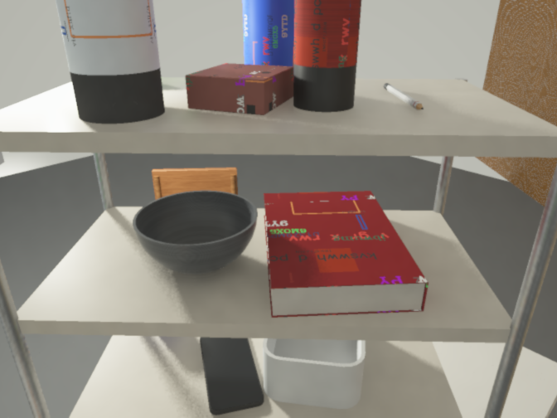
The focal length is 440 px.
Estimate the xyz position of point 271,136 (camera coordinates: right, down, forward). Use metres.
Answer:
(-0.006, -0.057, 0.351)

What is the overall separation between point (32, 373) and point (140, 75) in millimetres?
334

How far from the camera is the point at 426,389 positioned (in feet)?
1.974

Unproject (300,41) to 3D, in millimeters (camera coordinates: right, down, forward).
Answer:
(20, -151, 400)

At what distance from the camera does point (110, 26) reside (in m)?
0.345

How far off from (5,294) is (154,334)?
14.5 centimetres

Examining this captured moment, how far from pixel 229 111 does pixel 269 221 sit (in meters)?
0.180

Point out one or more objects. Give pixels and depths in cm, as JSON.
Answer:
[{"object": "bowl", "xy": [196, 227], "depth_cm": 57.8}, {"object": "phone", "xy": [230, 375], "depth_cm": 61.4}, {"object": "box", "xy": [239, 88], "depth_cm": 40.0}, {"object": "pencil", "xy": [404, 96], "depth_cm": 45.2}]

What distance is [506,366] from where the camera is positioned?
0.440 metres

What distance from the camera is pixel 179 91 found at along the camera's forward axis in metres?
0.503

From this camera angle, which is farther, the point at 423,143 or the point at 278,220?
the point at 278,220

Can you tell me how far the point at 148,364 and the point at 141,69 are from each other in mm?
443

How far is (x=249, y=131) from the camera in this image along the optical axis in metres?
0.356

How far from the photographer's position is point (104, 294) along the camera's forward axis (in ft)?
1.570

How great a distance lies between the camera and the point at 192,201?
22.75 inches

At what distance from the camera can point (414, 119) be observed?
392 millimetres

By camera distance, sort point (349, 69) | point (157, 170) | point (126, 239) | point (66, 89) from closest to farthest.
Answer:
point (349, 69)
point (66, 89)
point (126, 239)
point (157, 170)

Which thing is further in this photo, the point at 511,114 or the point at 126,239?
the point at 126,239
